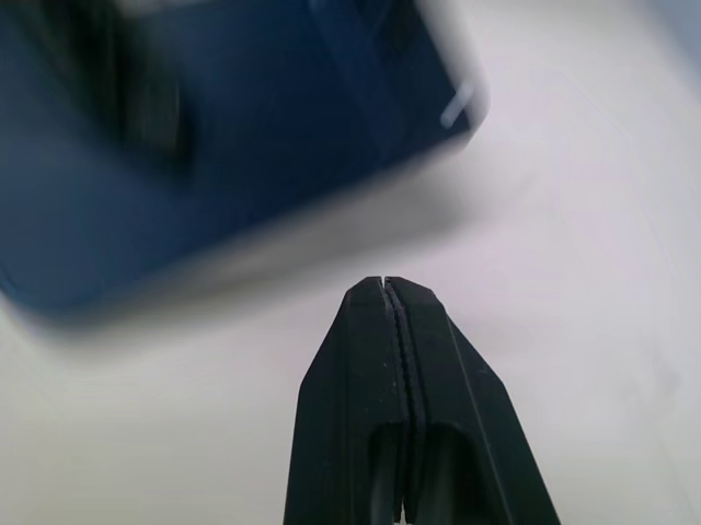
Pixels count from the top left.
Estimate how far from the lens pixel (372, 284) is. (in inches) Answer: 3.4 in
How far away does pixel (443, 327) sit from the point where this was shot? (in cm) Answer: 7.2 cm
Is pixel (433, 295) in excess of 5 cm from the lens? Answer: yes
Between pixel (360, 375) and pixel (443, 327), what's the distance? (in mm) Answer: 18 mm
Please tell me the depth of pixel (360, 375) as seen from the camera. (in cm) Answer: 6.3 cm
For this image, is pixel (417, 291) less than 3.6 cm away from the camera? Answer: no
